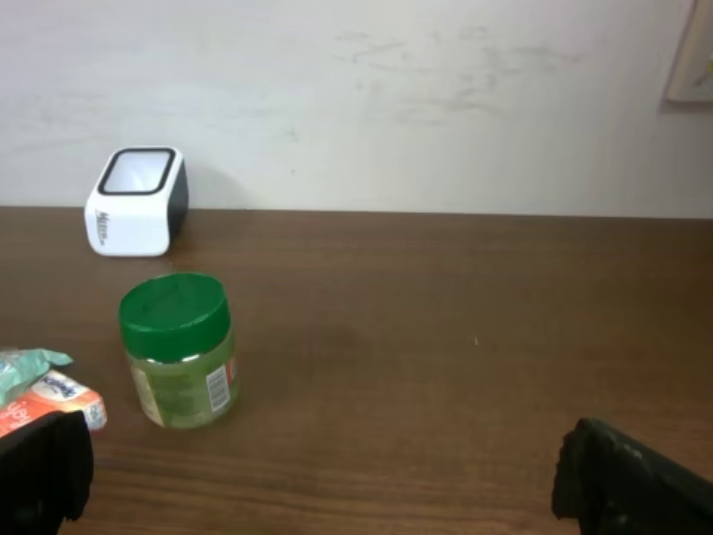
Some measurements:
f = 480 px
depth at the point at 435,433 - 31.6 cm
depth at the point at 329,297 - 45.2 cm
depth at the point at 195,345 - 27.7 cm
